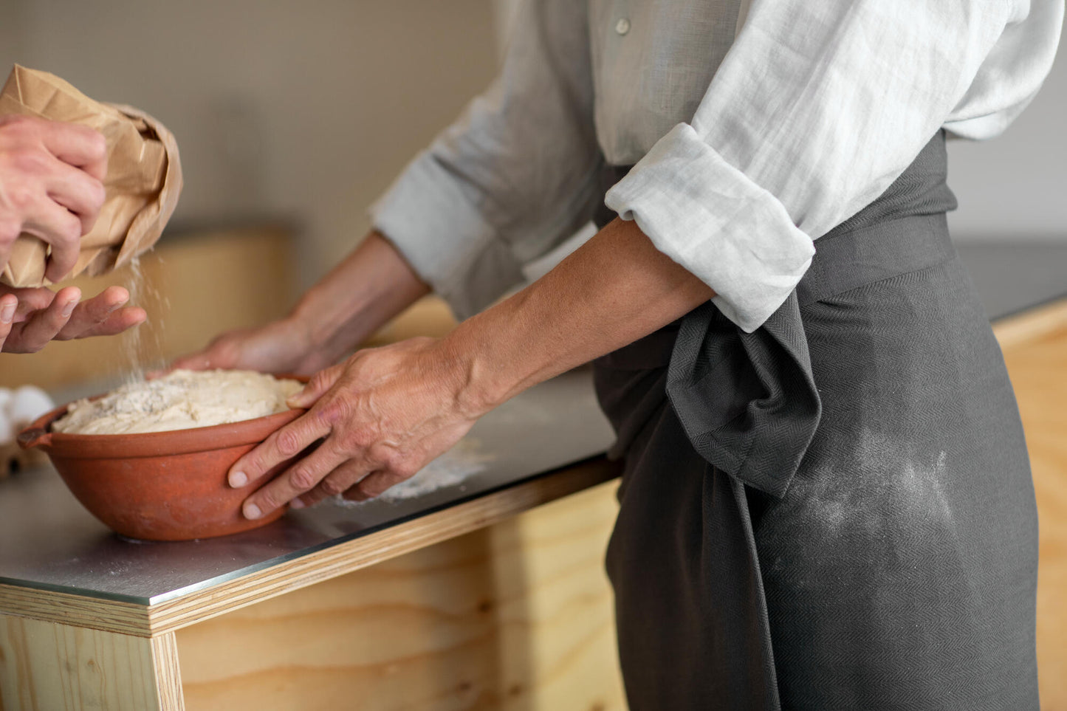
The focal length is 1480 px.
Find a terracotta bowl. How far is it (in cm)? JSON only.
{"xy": [161, 474], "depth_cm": 111.6}
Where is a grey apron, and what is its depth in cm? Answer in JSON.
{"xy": [830, 487], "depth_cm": 107.7}
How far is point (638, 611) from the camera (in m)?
1.245
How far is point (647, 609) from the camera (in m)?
1.235
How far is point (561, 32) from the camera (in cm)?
140.7
